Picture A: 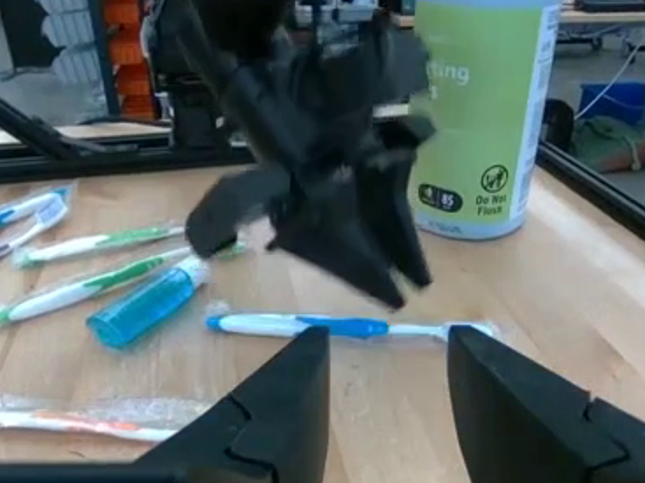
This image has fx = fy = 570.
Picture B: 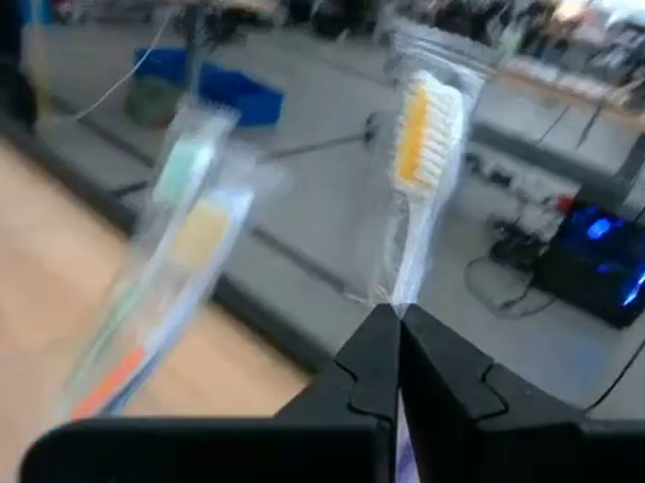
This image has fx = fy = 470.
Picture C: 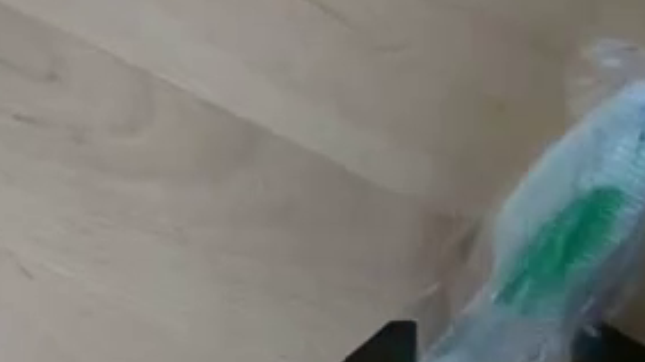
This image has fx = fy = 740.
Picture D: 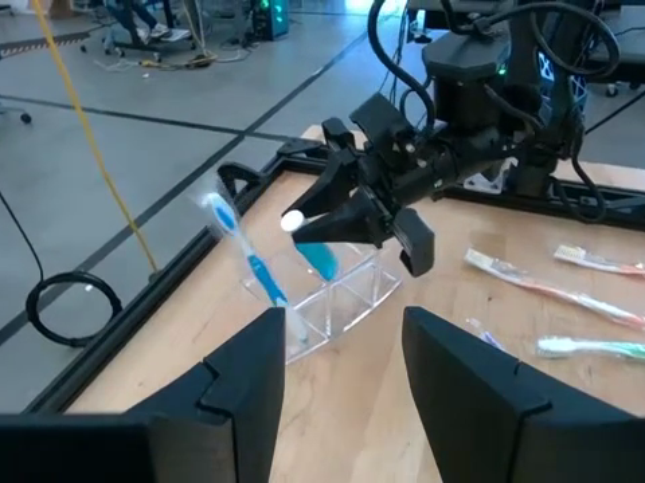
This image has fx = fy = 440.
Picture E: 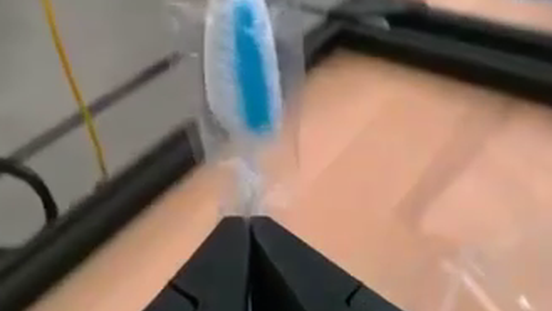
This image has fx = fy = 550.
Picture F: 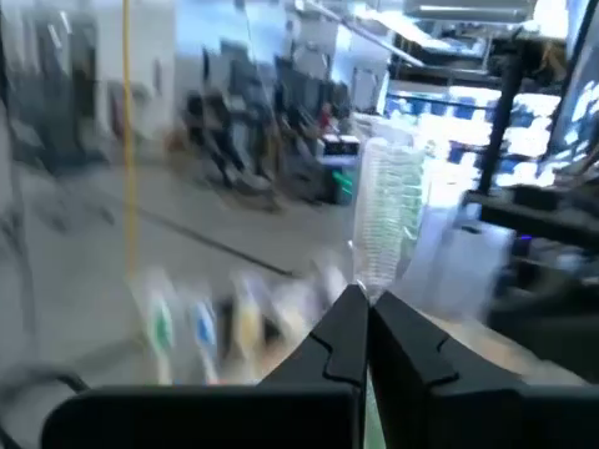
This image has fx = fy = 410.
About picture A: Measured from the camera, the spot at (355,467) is 28 centimeters away.
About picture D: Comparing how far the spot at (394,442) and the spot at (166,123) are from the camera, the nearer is the spot at (394,442).
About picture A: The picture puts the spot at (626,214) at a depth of 50 centimeters.
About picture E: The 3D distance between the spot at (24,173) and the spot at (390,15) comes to 100 centimeters.
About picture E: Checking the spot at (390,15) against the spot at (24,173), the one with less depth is the spot at (390,15).
